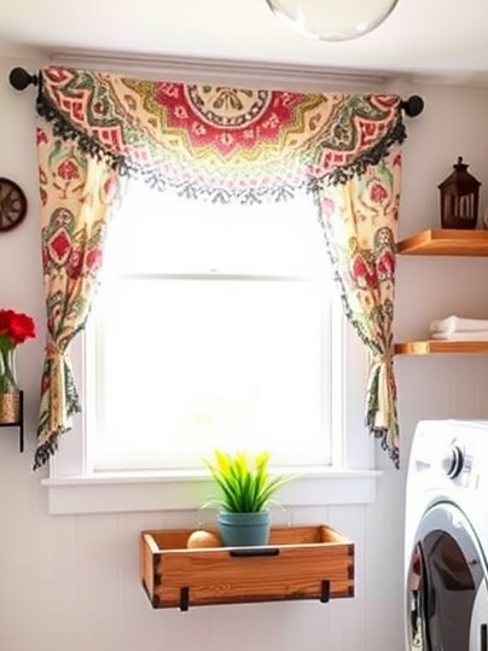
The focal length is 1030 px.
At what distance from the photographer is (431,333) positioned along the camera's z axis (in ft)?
10.5

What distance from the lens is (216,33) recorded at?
284 cm

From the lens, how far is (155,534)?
116 inches

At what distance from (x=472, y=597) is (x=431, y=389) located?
3.11 feet

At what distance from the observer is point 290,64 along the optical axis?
3.11 metres

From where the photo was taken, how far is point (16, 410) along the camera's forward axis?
9.19 feet

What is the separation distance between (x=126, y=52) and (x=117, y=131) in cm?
23

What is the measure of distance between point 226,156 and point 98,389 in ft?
2.54

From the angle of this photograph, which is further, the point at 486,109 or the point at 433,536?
the point at 486,109

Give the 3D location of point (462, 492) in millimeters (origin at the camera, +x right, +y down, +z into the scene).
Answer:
(530, 403, 2462)

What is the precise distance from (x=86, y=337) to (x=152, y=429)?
338 millimetres

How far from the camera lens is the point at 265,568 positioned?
2.71m

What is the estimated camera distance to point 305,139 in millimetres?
3070

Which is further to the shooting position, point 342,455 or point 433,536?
point 342,455

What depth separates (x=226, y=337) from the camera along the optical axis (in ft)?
10.4

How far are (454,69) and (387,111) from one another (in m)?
0.23

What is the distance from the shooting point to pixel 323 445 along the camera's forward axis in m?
3.20

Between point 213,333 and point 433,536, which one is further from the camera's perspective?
point 213,333

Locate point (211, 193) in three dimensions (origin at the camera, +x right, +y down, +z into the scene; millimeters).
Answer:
(-91, -375, 3033)

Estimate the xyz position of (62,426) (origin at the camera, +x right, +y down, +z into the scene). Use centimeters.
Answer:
(-50, 28, 286)

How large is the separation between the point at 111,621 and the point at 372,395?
3.34 ft
